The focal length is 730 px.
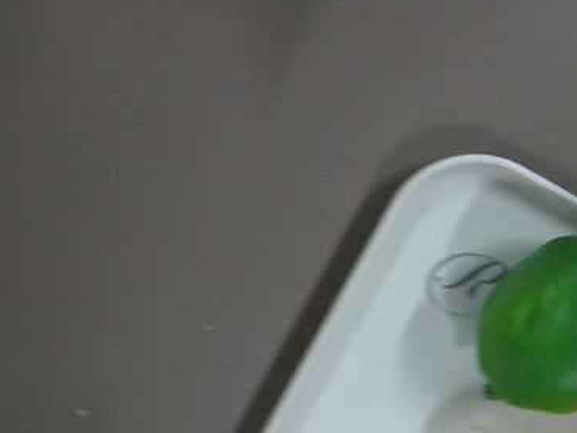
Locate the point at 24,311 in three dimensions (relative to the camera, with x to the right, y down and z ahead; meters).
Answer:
(-0.106, 0.038, 0.288)

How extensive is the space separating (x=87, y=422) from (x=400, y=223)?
15.0 cm

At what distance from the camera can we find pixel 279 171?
0.285 meters

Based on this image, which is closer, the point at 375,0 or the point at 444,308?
the point at 375,0

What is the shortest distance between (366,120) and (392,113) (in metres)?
0.010

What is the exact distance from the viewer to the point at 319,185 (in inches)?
11.30

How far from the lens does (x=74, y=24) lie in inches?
10.55

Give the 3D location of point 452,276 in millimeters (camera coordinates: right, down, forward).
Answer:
(64, 23, 297)

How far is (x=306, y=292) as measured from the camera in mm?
295

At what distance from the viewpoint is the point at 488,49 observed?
11.10 inches

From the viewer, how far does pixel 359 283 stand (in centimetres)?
28.5

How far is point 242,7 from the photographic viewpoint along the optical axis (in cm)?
27.2

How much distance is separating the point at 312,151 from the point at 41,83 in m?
0.108

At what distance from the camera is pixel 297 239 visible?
290 mm

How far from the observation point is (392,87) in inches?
11.10

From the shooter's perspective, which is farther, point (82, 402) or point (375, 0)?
point (82, 402)

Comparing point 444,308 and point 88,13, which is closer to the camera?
point 88,13

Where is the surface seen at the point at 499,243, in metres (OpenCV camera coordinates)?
(0.082, 0.010, 0.296)

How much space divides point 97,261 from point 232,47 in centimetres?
9.9

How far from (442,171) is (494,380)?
76mm

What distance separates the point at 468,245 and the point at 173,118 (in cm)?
12.5
